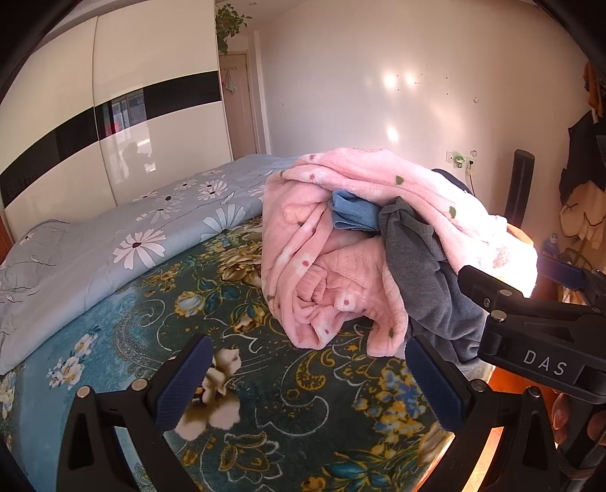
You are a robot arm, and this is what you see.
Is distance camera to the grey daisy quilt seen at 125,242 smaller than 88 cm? yes
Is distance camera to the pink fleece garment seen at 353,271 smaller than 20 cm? no
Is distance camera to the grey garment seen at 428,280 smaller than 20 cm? no
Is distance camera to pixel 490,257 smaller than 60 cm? yes
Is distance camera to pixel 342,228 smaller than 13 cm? no
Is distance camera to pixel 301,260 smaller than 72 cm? yes
